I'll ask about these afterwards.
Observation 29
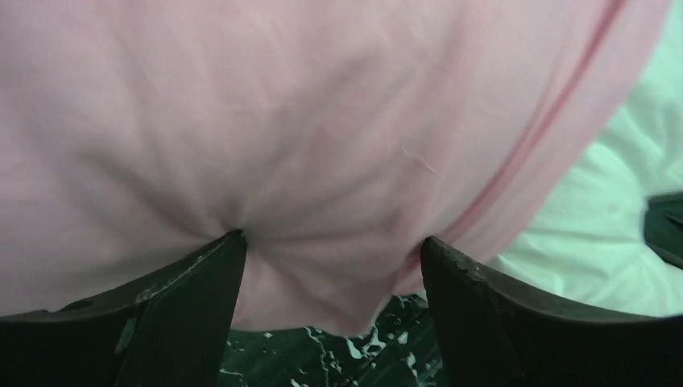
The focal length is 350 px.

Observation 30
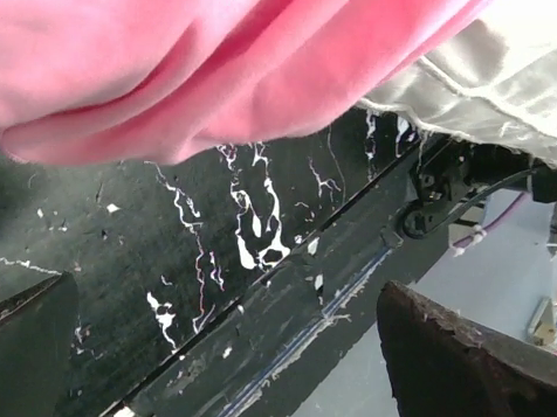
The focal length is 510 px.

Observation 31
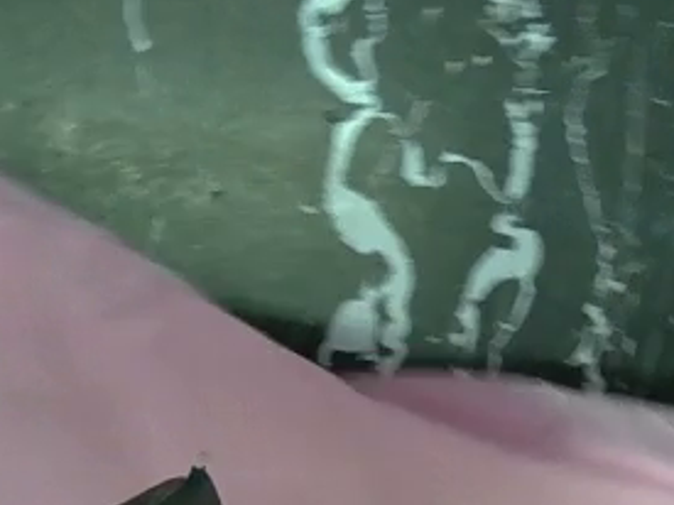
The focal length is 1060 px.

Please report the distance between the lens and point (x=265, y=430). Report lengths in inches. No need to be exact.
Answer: Estimated at 9 inches.
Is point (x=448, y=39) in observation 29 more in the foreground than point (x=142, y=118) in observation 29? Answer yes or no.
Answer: No.
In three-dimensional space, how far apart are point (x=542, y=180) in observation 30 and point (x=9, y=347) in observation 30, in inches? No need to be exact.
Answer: Roughly 17 inches.
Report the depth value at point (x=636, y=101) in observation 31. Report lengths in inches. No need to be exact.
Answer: 12 inches or so.
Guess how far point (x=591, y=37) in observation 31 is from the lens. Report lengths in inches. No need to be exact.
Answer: About 12 inches from the camera.
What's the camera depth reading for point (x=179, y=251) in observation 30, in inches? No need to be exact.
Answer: Around 11 inches.
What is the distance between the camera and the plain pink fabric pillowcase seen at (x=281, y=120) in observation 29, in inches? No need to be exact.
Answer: Approximately 5 inches.
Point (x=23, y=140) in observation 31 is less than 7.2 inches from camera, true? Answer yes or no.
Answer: No.
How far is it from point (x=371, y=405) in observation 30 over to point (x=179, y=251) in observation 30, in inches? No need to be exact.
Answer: I get 12 inches.
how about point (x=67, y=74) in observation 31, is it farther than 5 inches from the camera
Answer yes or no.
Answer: Yes.
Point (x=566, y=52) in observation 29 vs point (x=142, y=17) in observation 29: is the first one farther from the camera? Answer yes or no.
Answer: Yes.
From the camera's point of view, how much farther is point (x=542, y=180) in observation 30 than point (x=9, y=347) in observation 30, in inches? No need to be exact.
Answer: Just about 13 inches.
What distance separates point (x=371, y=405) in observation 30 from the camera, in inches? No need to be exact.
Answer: Roughly 19 inches from the viewpoint.
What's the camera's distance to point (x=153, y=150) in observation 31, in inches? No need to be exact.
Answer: Somewhere near 10 inches.
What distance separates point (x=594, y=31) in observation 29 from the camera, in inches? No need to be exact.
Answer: Around 6 inches.
